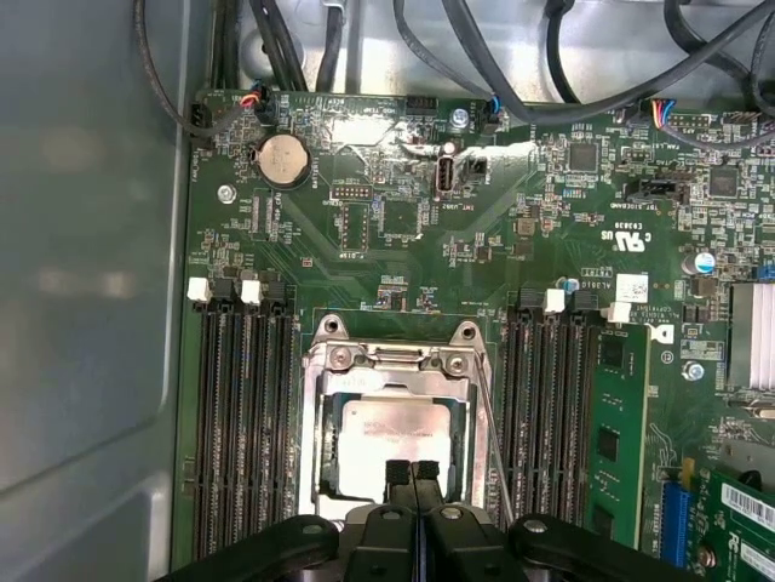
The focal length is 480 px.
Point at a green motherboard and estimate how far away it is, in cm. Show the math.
Pixel: (413, 218)
Edges: (183, 330), (729, 332)
Size in the image = √((729 - 183)² + (332 - 330)²) = 546 px
Real size ≈ 22.4 cm
Distance = focal length · real size / size in the image = 480 · 22.4 / 546 = 19.7 cm
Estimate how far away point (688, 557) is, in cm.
18.3
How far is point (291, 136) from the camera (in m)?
0.19
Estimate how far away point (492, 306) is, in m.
0.20
